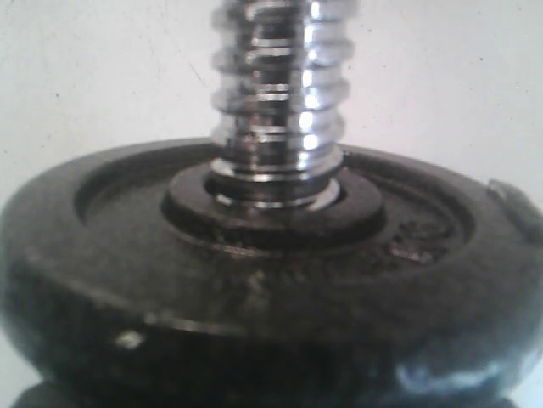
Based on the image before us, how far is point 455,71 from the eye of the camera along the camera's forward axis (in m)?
0.17

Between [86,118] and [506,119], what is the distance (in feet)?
0.57

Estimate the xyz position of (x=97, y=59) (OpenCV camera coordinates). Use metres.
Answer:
(-0.066, -0.048, 0.161)

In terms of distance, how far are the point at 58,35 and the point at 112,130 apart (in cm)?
3.9

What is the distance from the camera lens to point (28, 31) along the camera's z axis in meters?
0.16

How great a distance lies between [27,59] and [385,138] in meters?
0.15

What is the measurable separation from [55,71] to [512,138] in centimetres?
18.9

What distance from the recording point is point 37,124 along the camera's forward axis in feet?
0.54

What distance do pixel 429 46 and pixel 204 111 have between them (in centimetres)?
9.5

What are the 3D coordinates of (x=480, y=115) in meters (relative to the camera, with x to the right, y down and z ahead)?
(0.089, -0.030, 0.179)

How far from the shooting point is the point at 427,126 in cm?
18.1

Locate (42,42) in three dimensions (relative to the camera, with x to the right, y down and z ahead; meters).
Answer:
(-0.086, -0.054, 0.159)

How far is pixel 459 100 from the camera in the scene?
17.8 centimetres

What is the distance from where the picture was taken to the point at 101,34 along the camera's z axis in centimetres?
15.8

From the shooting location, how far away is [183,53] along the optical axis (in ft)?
0.52

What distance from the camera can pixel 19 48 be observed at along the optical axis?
0.522 feet

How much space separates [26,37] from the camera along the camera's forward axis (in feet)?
0.52

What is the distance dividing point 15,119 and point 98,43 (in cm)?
4.3
